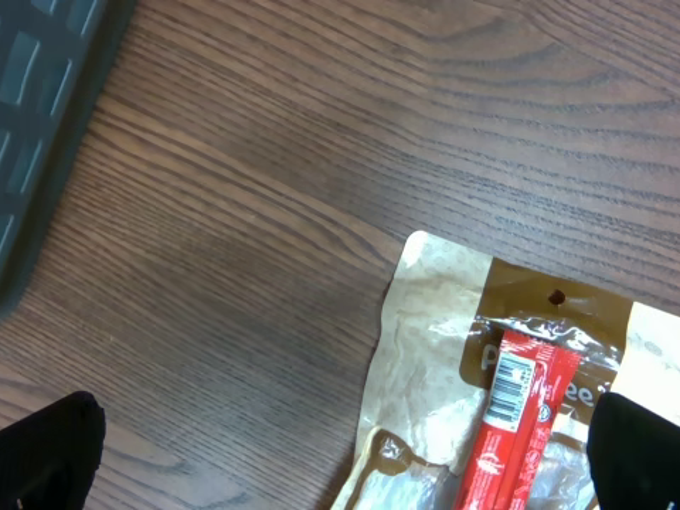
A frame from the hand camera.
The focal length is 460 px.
If you measured straight from the surface at (458, 427) to the surface at (353, 459) with a ruler, what would you get? No need to be exact.
Answer: 6 centimetres.
Less than 10 centimetres from the camera: is that where the surface at (625, 418) is? Return a boolean.
Answer: True
Estimate the distance between the camera and the surface at (615, 252). No need to be exact.
Answer: 23 centimetres.
Let me know the depth of the surface at (221, 262). No need to be exact.
Answer: 24 centimetres.
How much distance separates the camera from the surface at (44, 242)? No need to be exact.
Answer: 25 centimetres.
The surface at (353, 459) is how far from the camera? No need to be exact.
Answer: 25 centimetres.
Can you tell how far the surface at (458, 427) is from the camera? No need to be exact.
Answer: 24 centimetres.
What is the distance between the camera and the surface at (240, 68)? No need to be exact.
Answer: 24 centimetres.
